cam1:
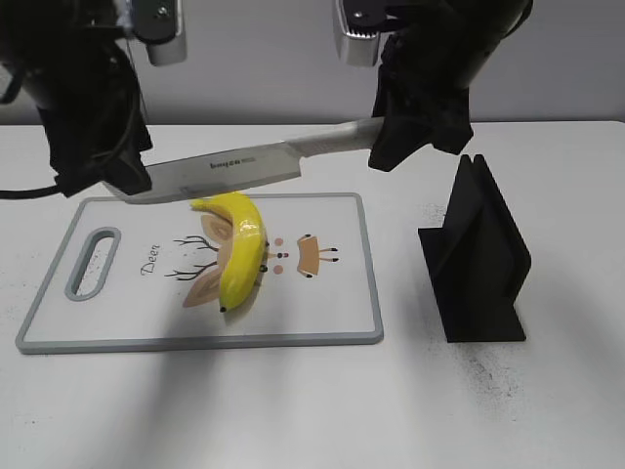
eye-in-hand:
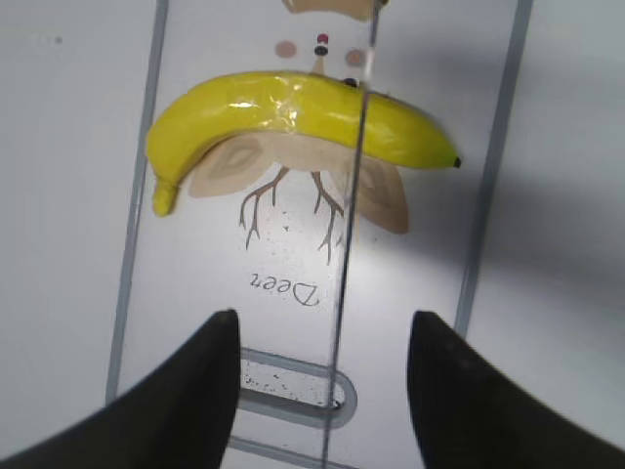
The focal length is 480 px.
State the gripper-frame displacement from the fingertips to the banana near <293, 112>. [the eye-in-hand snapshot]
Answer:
I'd say 0.015 m to the left, 0.036 m up and 0.167 m forward.
